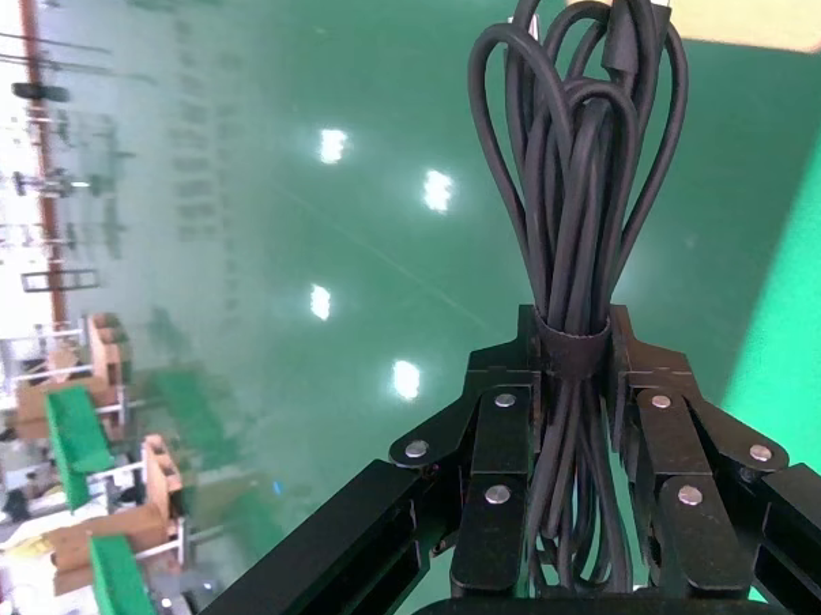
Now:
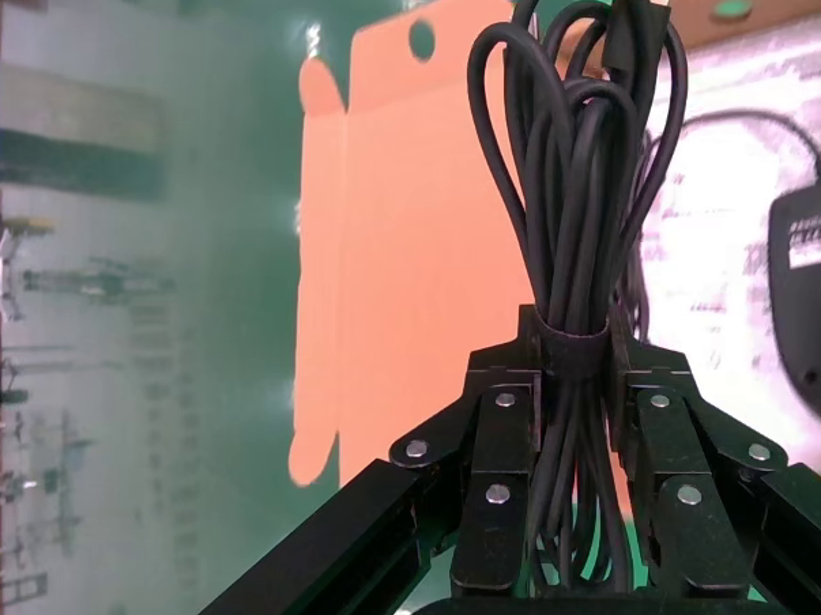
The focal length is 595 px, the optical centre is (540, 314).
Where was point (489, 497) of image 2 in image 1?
on the gripper
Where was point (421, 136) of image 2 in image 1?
out of view
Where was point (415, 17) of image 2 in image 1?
out of view
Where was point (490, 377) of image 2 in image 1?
on the gripper
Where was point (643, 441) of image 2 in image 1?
on the gripper
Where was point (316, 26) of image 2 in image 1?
out of view
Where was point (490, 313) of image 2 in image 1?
out of view
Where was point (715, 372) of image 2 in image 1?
out of view
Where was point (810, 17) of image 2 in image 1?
out of view
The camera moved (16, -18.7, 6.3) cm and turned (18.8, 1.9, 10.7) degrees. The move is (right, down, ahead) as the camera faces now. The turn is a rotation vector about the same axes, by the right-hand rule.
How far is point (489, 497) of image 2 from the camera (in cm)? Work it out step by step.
In image 1: it moves with the camera, so can't triangulate
Depth by eye ~ 9.4 cm
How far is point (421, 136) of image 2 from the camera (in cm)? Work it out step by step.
In image 1: out of view, so can't triangulate
Depth by eye ~ 40.0 cm
